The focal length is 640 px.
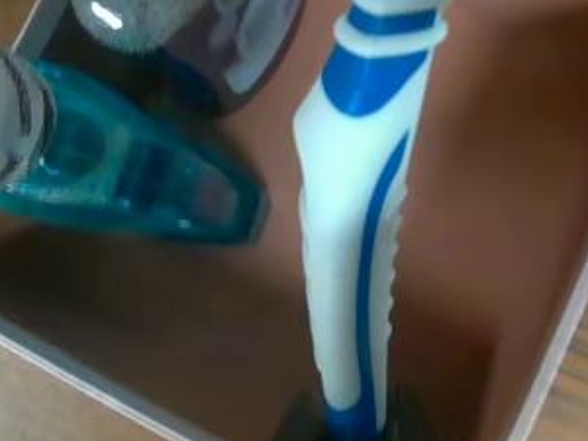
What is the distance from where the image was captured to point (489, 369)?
262 millimetres

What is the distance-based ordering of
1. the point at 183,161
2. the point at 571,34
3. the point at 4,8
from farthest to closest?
the point at 4,8
the point at 571,34
the point at 183,161

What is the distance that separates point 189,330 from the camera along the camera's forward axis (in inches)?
11.29

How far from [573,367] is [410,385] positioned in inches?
2.65

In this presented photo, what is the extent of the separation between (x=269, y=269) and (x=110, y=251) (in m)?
0.07

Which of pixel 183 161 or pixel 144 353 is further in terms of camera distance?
pixel 144 353

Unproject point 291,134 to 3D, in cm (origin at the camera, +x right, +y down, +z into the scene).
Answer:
(-0.1, -3.9, 28.7)

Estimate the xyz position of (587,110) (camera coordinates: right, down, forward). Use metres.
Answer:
(0.125, -0.047, 0.261)

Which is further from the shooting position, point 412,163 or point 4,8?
point 4,8

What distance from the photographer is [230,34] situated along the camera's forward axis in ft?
0.74

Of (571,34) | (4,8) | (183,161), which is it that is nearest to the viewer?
(183,161)

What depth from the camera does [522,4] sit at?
254 millimetres

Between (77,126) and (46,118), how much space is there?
11 mm

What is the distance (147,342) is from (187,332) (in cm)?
1.8

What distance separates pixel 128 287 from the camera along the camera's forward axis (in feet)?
0.96

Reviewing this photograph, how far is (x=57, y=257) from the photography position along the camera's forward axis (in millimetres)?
294

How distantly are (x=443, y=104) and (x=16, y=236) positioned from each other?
7.19 inches

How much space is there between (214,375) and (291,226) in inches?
2.86

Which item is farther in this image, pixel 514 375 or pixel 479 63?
pixel 479 63

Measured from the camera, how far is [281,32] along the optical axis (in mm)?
264

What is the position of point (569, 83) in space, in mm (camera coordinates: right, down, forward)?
(119, -59, 264)

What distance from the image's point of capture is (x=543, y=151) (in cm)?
26.5

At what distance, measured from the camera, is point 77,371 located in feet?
0.66
